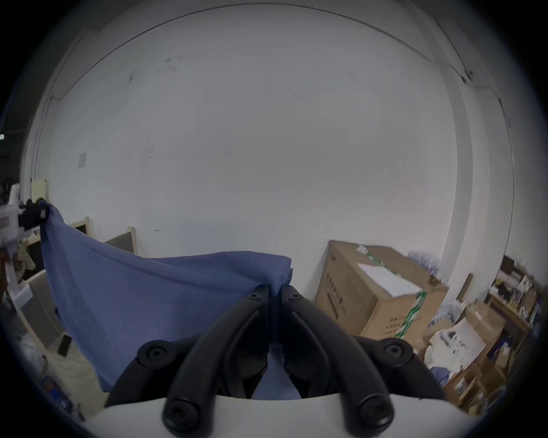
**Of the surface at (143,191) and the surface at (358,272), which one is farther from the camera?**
the surface at (143,191)

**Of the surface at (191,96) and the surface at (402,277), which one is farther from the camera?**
the surface at (191,96)

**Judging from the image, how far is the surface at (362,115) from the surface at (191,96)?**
approx. 118.7 centimetres

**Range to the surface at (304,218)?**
approx. 100.5 centimetres

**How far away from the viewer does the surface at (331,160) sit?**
approx. 92.4 centimetres

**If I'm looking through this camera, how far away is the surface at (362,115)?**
approx. 84.4 centimetres

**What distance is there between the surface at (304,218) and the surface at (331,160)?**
approx. 40.6 centimetres

